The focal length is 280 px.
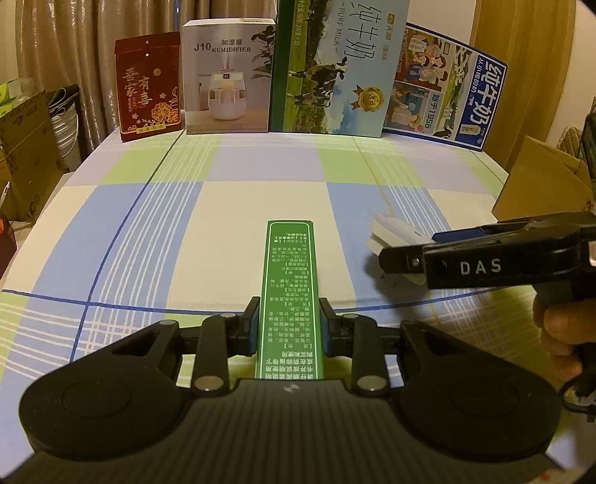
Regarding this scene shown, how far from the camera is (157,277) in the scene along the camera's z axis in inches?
8.13

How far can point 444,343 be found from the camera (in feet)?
0.249

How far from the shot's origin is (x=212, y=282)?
0.211m

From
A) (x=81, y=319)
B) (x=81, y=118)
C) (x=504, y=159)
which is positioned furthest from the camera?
(x=81, y=118)

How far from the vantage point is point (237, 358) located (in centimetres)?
16.3

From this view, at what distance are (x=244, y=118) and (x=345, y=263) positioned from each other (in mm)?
290

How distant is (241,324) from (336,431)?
0.229 ft

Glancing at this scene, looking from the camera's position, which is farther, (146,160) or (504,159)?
(504,159)

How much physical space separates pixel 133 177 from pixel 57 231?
0.395ft

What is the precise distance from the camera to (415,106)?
17.81 inches

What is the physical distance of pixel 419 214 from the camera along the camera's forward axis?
303 millimetres

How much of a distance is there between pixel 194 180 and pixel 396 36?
0.372m

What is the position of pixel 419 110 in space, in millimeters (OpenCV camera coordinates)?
(248, -242, 457)

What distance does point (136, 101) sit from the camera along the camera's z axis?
34.5 centimetres

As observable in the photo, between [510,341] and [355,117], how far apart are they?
1.298 ft

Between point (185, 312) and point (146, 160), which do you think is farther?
point (146, 160)

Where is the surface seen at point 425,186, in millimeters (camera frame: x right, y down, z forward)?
(189, -69, 354)

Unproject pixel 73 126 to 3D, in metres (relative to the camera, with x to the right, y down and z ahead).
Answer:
(-0.991, -0.497, 0.906)

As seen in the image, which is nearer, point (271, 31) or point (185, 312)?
point (185, 312)

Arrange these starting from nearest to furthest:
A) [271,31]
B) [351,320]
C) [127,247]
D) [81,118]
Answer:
[351,320] < [127,247] < [271,31] < [81,118]

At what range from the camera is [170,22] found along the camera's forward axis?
858 millimetres

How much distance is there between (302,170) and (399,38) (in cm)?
27.6

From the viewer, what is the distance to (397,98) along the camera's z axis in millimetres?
443
